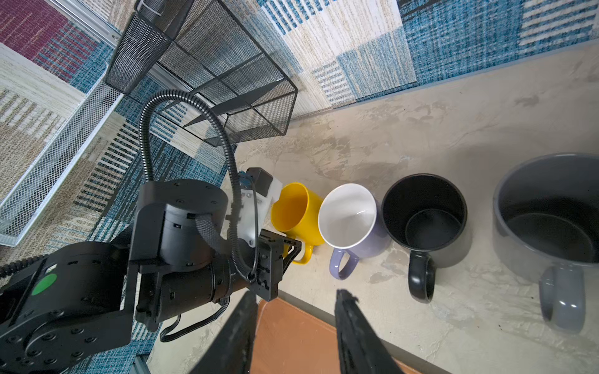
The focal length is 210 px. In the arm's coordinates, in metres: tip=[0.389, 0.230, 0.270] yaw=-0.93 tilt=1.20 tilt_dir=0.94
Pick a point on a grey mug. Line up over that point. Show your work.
Grey mug: pixel (546, 199)
Spot straight below the gripper: (418, 331)
Error right in the image ~ 0.158 m
Error up in the image ~ 0.097 m
Image right, in the arm's axes = (cos(yaw), sin(yaw)) = (cos(-0.93), sin(-0.93)) = (0.598, -0.802)
Image up, in the arm's axes = (-sin(yaw), cos(yaw)) = (0.802, 0.598)
Move = error right * image right + error up * image up = 0.158 * (0.598, -0.802) + 0.097 * (0.802, 0.598) = (0.172, -0.069) m
Target = tip + move = (0.389, 0.230) + (0.172, -0.069) = (0.561, 0.161) m
Length of the move = sqrt(0.172**2 + (-0.069)**2) = 0.185 m
Already lined up (within 0.02 m)? 0.185 >= 0.02, so no
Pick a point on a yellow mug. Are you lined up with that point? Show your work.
Yellow mug: pixel (294, 214)
Spot straight below the gripper: (418, 331)
Error right in the image ~ -0.141 m
Error up in the image ~ 0.170 m
Image right, in the arm's axes = (cos(yaw), sin(yaw)) = (cos(-0.93), sin(-0.93)) = (0.598, -0.802)
Image up, in the arm's axes = (-sin(yaw), cos(yaw)) = (0.802, 0.598)
Move = error right * image right + error up * image up = -0.141 * (0.598, -0.802) + 0.170 * (0.802, 0.598) = (0.052, 0.215) m
Target = tip + move = (0.389, 0.230) + (0.052, 0.215) = (0.441, 0.445) m
Length of the move = sqrt(0.052**2 + 0.215**2) = 0.221 m
Lined up (within 0.02 m)? 0.221 >= 0.02, so no
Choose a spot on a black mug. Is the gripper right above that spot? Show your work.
Black mug: pixel (425, 212)
Spot straight below the gripper: (418, 331)
Error right in the image ~ 0.054 m
Error up in the image ~ 0.132 m
Image right, in the arm's axes = (cos(yaw), sin(yaw)) = (cos(-0.93), sin(-0.93)) = (0.598, -0.802)
Image up, in the arm's axes = (-sin(yaw), cos(yaw)) = (0.802, 0.598)
Move = error right * image right + error up * image up = 0.054 * (0.598, -0.802) + 0.132 * (0.802, 0.598) = (0.138, 0.036) m
Target = tip + move = (0.389, 0.230) + (0.138, 0.036) = (0.527, 0.266) m
Length of the move = sqrt(0.138**2 + 0.036**2) = 0.143 m
Lined up (within 0.02 m)? 0.143 >= 0.02, so no
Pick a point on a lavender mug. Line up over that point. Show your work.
Lavender mug: pixel (350, 220)
Spot straight below the gripper: (418, 331)
Error right in the image ~ -0.057 m
Error up in the image ~ 0.155 m
Image right, in the arm's axes = (cos(yaw), sin(yaw)) = (cos(-0.93), sin(-0.93)) = (0.598, -0.802)
Image up, in the arm's axes = (-sin(yaw), cos(yaw)) = (0.802, 0.598)
Move = error right * image right + error up * image up = -0.057 * (0.598, -0.802) + 0.155 * (0.802, 0.598) = (0.090, 0.138) m
Target = tip + move = (0.389, 0.230) + (0.090, 0.138) = (0.479, 0.368) m
Length of the move = sqrt(0.090**2 + 0.138**2) = 0.165 m
Already lined up (within 0.02 m)? 0.165 >= 0.02, so no
